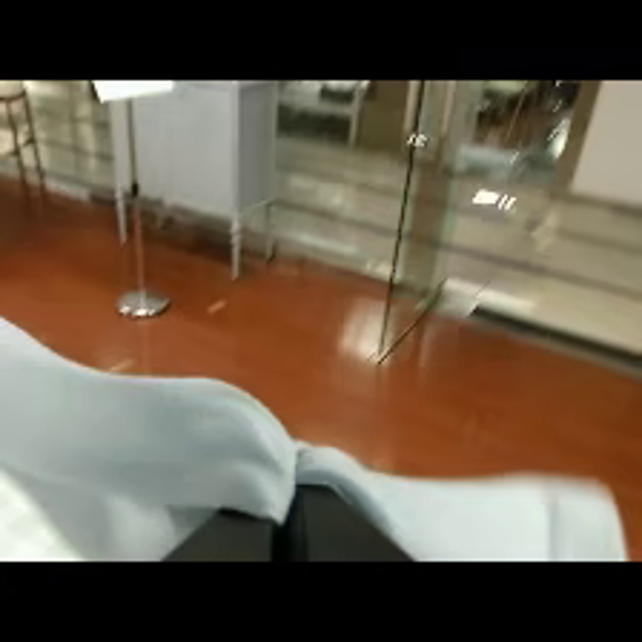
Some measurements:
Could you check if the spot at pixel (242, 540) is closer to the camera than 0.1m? No
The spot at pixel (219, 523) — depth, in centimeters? 14.9cm.
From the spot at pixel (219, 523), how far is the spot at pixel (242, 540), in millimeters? Somewhere around 10mm.
